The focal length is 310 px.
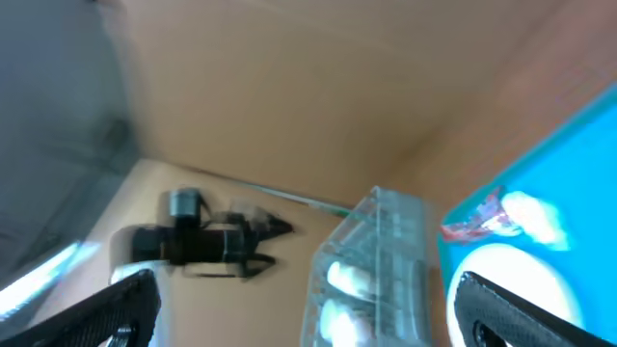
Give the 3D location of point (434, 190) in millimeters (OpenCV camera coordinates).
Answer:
(289, 41, 702)

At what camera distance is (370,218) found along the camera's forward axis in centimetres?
78.1

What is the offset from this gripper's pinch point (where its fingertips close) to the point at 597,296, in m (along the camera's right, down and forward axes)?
(0.311, 0.098, 0.236)

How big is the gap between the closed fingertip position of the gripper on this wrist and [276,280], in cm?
98.3

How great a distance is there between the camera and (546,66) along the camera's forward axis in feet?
1.662

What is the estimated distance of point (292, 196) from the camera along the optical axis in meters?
1.073

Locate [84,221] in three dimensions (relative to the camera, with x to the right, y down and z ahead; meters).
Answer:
(-1.245, 0.275, 1.743)

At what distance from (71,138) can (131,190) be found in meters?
0.923

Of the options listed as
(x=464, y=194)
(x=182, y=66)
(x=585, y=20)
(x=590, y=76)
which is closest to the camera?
(x=590, y=76)

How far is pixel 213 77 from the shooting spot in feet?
2.261

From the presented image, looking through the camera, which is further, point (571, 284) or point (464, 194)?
point (464, 194)

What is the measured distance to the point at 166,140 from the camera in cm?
90.1

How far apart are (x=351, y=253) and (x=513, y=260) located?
1.411ft

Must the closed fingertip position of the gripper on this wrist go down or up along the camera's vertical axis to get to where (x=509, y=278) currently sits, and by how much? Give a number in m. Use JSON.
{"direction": "down", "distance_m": 0.113}

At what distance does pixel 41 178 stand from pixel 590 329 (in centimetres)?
208.8

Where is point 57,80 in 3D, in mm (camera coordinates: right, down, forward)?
(-1040, -385, 1296)

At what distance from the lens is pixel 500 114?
57.5 cm

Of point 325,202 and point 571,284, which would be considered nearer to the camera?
point 571,284

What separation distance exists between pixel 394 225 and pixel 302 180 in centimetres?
37.0

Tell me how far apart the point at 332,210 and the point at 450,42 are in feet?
2.294

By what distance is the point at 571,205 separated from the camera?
15.34 inches

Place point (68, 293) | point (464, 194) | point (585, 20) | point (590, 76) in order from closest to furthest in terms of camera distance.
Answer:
point (590, 76) → point (585, 20) → point (464, 194) → point (68, 293)

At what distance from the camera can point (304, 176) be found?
961mm

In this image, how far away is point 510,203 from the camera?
0.469 metres

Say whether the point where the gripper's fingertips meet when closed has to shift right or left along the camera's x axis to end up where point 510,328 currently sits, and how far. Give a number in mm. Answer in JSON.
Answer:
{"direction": "right", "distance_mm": 47}

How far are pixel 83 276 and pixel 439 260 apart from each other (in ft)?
3.084

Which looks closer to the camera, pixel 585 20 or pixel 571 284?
pixel 571 284
